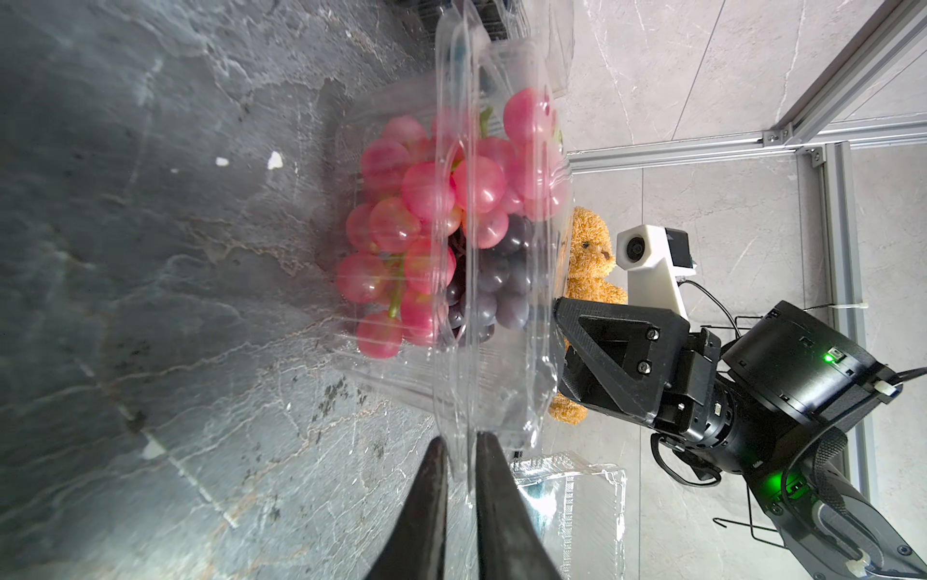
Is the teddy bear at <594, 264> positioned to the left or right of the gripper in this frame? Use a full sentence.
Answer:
To line up with the teddy bear at <594, 264>, the gripper must shift right.
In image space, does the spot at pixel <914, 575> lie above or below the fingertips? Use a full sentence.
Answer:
In the photo, the spot at pixel <914, 575> is below the fingertips.
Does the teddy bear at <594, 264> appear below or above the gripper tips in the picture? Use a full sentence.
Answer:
In the picture, the teddy bear at <594, 264> is above the gripper tips.
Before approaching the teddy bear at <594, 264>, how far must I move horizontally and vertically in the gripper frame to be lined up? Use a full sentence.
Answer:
The sideways and vertical offset from the gripper's axis to the teddy bear at <594, 264> is 0.194 m right and 0.111 m down.
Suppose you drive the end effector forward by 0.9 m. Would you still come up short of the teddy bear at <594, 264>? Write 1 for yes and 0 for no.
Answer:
0
